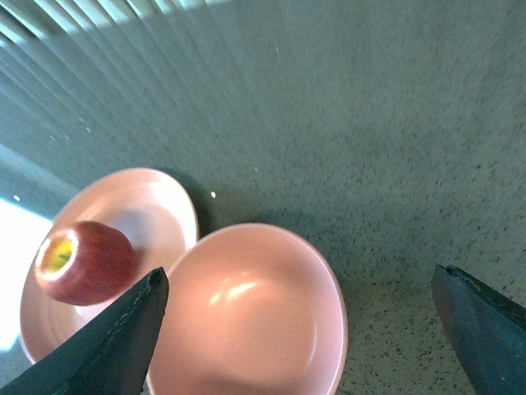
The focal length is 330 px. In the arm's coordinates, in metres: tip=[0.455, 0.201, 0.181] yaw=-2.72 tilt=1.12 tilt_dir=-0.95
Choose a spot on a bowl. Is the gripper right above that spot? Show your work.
Bowl: at (333, 288)
Where the gripper would land: (343, 333)
Gap right in the image ~ -0.003 m
Gap up in the image ~ 0.024 m
Image right, in the arm's axes = (cos(yaw), sin(yaw)) = (cos(-2.72), sin(-2.72)) = (-0.912, -0.409)
Image up, in the arm's axes = (-sin(yaw), cos(yaw)) = (0.409, -0.912)
Move = gap right * image right + gap up * image up = -0.003 * (-0.912, -0.409) + 0.024 * (0.409, -0.912) = (0.013, -0.021) m
Goal = tip + move = (0.455, 0.201) + (0.013, -0.021) = (0.468, 0.180) m
Length of the move = sqrt(0.013**2 + (-0.021)**2) = 0.025 m
Lined up (within 0.02 m)? 0.025 >= 0.02, so no
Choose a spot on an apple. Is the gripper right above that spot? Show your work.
Apple: at (86, 263)
Where the gripper would land: (343, 333)
Gap right in the image ~ -0.198 m
Gap up in the image ~ 0.061 m
Image right, in the arm's axes = (cos(yaw), sin(yaw)) = (cos(-2.72), sin(-2.72)) = (-0.912, -0.409)
Image up, in the arm's axes = (-sin(yaw), cos(yaw)) = (0.409, -0.912)
Move = gap right * image right + gap up * image up = -0.198 * (-0.912, -0.409) + 0.061 * (0.409, -0.912) = (0.206, 0.025) m
Goal = tip + move = (0.455, 0.201) + (0.206, 0.025) = (0.661, 0.226) m
Length of the move = sqrt(0.206**2 + 0.025**2) = 0.208 m
Lined up (within 0.02 m)? 0.208 >= 0.02, so no
